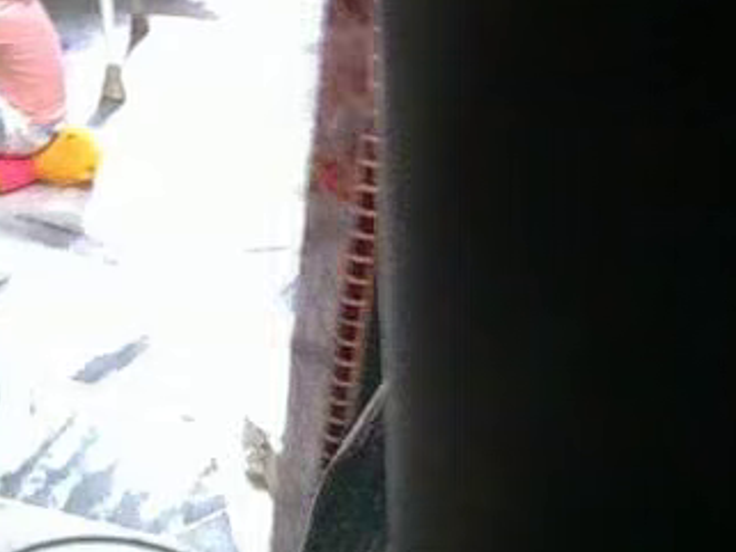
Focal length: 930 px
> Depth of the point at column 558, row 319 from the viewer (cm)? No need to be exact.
About 6 cm.
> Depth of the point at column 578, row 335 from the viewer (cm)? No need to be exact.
About 6 cm.
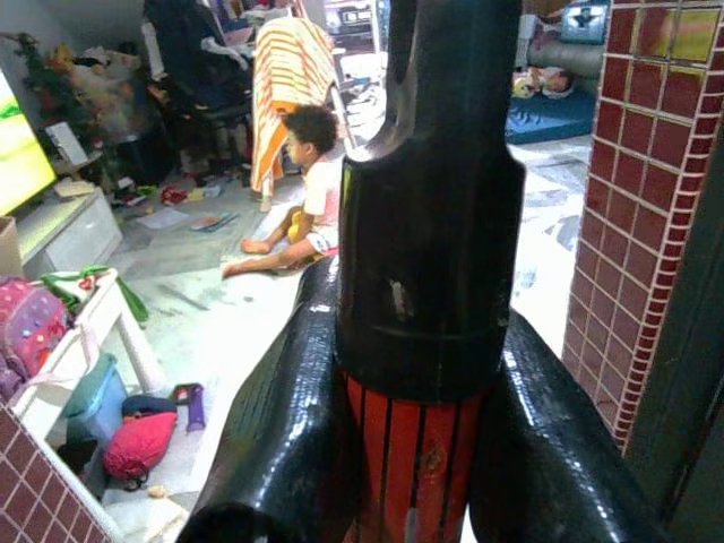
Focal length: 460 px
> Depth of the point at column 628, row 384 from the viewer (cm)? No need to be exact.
About 60 cm.
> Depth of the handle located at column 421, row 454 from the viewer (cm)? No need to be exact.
About 6 cm.
